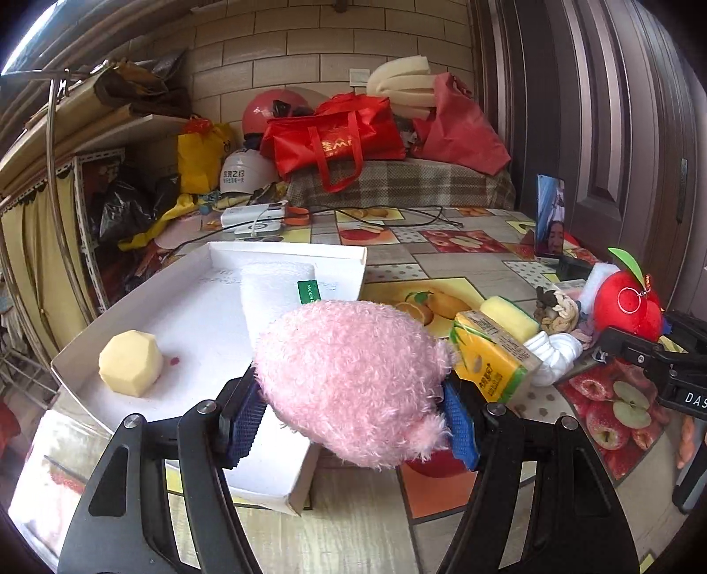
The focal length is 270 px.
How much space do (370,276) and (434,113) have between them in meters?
0.746

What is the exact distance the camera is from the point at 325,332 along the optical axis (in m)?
0.088

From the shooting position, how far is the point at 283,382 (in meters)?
0.079

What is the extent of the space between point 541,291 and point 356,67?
42.56 inches

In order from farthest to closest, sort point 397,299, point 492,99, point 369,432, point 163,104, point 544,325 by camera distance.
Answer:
1. point 492,99
2. point 163,104
3. point 397,299
4. point 544,325
5. point 369,432

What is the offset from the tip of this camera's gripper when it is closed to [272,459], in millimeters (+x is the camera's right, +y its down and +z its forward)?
(-48, 71, 9)

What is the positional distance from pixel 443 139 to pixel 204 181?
0.775m

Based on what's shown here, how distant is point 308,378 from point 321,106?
0.884 meters

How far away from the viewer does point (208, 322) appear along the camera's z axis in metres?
0.262

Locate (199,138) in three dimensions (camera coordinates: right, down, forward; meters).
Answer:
(-0.481, -0.479, 0.675)

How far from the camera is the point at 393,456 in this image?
70mm

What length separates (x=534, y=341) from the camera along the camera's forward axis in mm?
179

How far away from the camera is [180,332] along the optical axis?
24.3 cm

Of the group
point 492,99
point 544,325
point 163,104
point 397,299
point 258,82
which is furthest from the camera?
point 258,82

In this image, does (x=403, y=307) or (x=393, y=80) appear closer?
(x=403, y=307)

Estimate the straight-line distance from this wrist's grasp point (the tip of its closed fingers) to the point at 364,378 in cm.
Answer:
5.4

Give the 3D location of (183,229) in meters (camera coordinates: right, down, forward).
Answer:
(-0.540, -0.192, 0.750)

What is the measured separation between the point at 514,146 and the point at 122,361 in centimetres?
111.5

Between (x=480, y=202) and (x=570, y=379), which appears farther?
(x=480, y=202)

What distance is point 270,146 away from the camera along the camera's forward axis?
71.0 centimetres

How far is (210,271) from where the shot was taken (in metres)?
0.374

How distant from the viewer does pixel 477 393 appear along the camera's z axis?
8.3 centimetres

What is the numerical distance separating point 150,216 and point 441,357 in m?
0.979

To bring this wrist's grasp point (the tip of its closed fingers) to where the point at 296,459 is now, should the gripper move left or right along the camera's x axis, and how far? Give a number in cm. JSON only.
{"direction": "left", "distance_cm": 3.3}

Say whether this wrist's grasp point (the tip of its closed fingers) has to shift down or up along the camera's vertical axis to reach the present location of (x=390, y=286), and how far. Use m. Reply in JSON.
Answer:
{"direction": "up", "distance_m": 0.038}

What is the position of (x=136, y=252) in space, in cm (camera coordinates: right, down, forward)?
(-85.6, -14.6, 84.0)

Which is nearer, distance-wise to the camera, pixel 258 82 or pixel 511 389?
pixel 511 389
